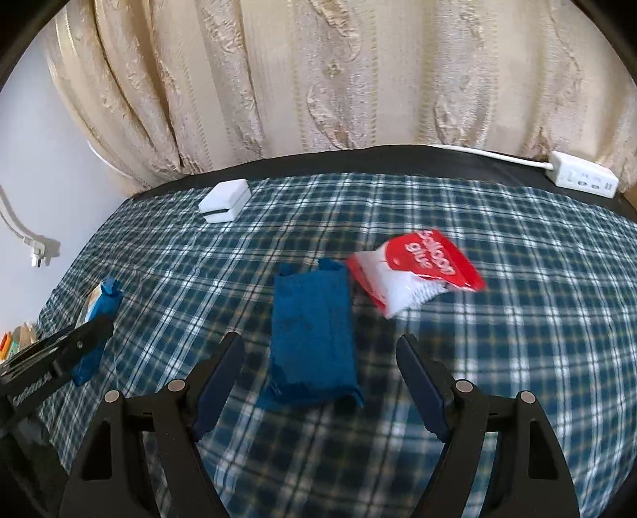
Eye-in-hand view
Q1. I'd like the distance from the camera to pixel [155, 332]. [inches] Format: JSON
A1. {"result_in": 7}

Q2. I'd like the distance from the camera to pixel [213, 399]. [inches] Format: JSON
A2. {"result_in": 3}

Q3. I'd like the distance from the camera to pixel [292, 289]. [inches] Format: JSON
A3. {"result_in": 6}

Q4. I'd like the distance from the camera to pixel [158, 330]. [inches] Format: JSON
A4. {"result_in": 7}

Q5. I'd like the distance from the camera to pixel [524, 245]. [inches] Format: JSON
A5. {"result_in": 6}

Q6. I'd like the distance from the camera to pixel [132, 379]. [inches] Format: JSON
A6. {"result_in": 6}

